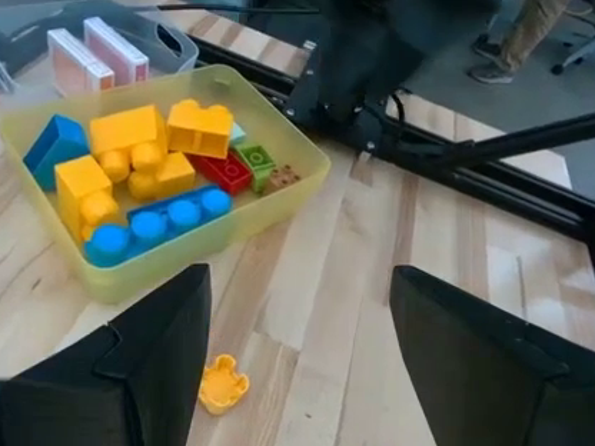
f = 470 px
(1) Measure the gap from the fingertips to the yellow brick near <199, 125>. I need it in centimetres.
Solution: ~37.5 centimeters.
